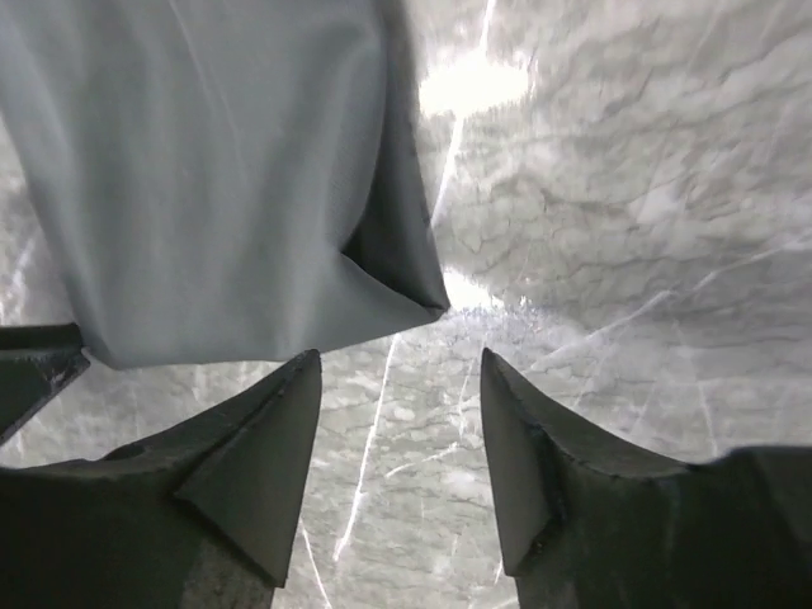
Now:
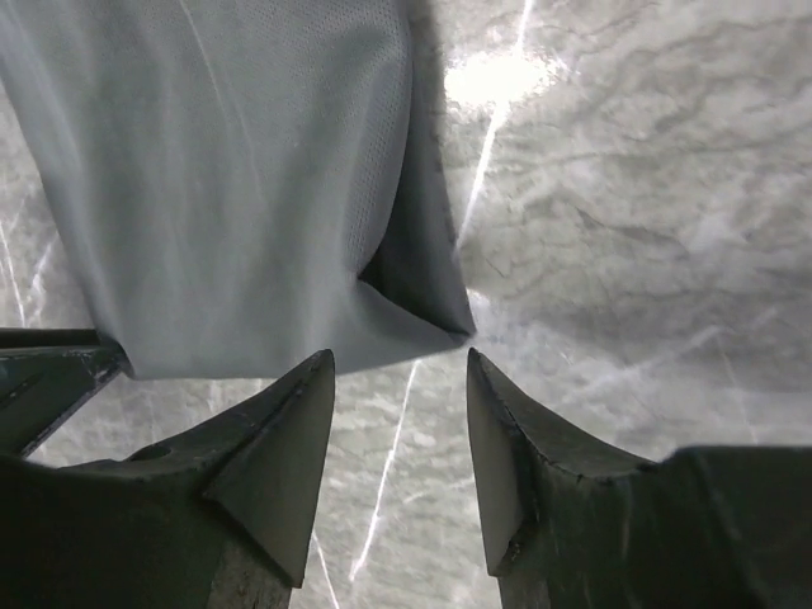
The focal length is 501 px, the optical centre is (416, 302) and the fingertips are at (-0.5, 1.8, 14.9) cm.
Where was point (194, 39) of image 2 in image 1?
[182, 35]
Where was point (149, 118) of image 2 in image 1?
[137, 110]
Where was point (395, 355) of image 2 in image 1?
[375, 332]
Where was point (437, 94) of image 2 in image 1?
[410, 84]
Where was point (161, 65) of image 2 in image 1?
[150, 58]
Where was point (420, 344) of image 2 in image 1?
[399, 320]
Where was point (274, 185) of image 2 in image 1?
[258, 171]
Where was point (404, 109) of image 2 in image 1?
[379, 98]
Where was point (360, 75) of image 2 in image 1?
[339, 66]
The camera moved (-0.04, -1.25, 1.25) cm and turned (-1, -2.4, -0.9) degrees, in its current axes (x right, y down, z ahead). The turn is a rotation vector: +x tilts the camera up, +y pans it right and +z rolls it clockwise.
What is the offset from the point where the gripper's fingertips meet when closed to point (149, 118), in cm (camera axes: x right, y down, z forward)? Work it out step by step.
Match in image 1: (137, 110)
Lens distortion: small
With the camera's turn undone = (137, 110) rotated by (1, 2.4, 0.9) degrees = (165, 100)
Parallax in y = 100 - 118 = -18 px
Pixels from centre = 100 - 302 = -202 px
Depth = (focal length * move down - pixels from centre * move ahead) / parallax = (501 * (-1.25) - (-202) * 1.25) / (-18) = (-626.25 - (-252.5)) / (-18) = -373.75 / (-18) = 20.8 cm
Right of the camera: about -11.3 cm
Down from the camera: about -7.7 cm
From the fingertips = (right, down, depth) - fingertips = (-11.3, -7.7, 20.8) - (-0.5, 1.8, 14.9) = (-10.8, -9.5, 5.9) cm
Between the fingers? no
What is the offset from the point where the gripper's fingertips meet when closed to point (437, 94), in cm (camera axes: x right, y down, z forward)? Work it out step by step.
Match in image 1: (410, 84)
Lens distortion: small
With the camera's turn undone = (410, 84) rotated by (1, 2.4, 0.9) degrees = (435, 73)
Parallax in y = 73 - 94 = -21 px
Pixels from centre = 73 - 302 = -229 px
Depth = (focal length * move down - pixels from centre * move ahead) / parallax = (501 * (-1.25) - (-229) * 1.25) / (-21) = (-626.25 - (-286.25)) / (-21) = -340 / (-21) = 16.2 cm
Right of the camera = (x - centre x) * depth / focal length = (437 - 416) * 16.2 / 501 = 0.7 cm
Down from the camera = (y - centre y) * depth / focal length = (94 - 302) * 16.2 / 501 = -6.7 cm
From the fingertips = (right, down, depth) - fingertips = (0.7, -6.7, 16.2) - (-0.5, 1.8, 14.9) = (1.2, -8.5, 1.3) cm
Between the fingers? no
